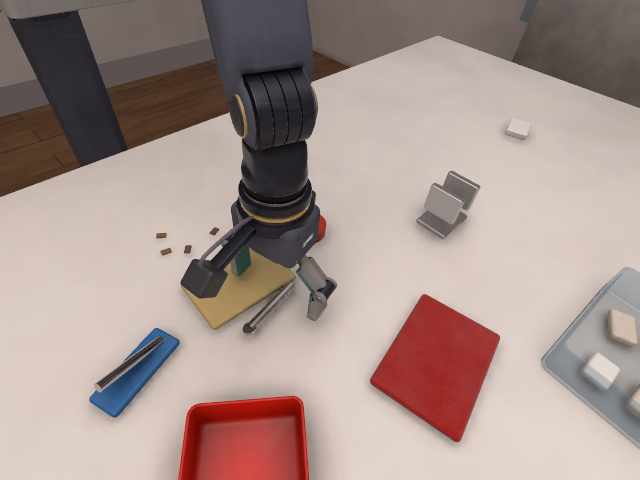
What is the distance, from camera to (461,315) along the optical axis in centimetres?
44.1

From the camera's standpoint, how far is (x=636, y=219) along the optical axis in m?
0.603

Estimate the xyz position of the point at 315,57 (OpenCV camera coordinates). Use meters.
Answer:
(-0.035, -1.401, 2.827)

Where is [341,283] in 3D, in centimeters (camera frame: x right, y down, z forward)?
(2.8, 5.6, 47.3)

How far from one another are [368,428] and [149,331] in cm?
25.6

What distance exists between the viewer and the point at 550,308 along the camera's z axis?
18.49 inches

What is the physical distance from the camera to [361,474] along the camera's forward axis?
331 mm

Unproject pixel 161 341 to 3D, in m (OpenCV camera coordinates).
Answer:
(-0.168, 0.107, 0.390)

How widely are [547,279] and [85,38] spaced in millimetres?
819

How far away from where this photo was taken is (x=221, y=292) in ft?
1.449

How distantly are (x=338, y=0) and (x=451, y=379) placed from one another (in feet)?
9.209

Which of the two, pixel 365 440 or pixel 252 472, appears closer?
pixel 252 472

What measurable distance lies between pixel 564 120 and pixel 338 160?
0.552 meters

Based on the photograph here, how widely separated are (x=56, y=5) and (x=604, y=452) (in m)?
0.768

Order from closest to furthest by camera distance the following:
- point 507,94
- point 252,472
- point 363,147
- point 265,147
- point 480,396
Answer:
point 265,147
point 252,472
point 480,396
point 363,147
point 507,94

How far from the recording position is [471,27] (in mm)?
2031

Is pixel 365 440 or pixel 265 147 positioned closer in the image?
pixel 265 147

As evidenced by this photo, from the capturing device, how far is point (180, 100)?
2.236m

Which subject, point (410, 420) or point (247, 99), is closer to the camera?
point (247, 99)

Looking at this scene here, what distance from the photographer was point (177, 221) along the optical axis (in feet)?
1.730

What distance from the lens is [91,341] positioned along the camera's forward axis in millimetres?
397

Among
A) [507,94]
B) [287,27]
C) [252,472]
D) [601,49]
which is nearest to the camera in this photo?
[287,27]

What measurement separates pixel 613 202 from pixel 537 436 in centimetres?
46.9
